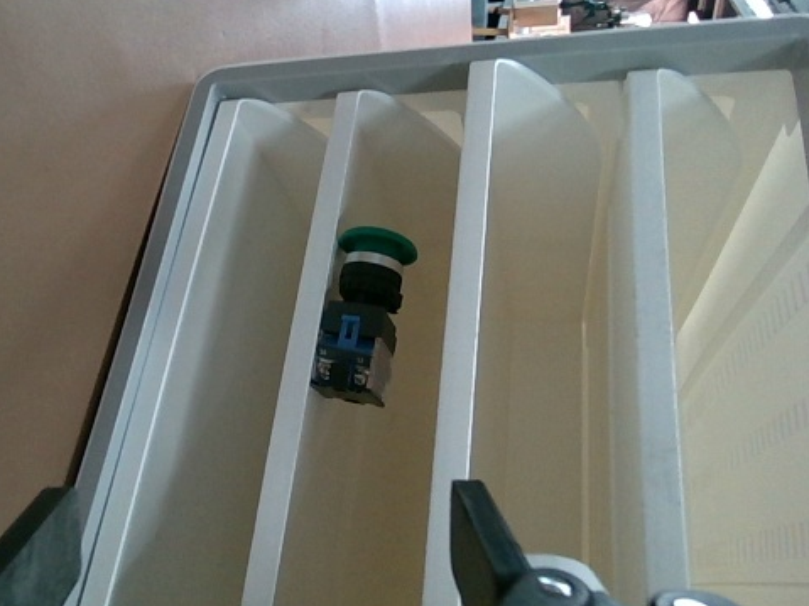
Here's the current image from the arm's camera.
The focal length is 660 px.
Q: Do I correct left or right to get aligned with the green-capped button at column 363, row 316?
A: right
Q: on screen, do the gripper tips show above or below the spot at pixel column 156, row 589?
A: Above.
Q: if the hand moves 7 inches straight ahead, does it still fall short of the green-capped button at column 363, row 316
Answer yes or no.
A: No.
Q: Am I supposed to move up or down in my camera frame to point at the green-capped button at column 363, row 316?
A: up
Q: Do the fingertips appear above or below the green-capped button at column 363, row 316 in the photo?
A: Below.
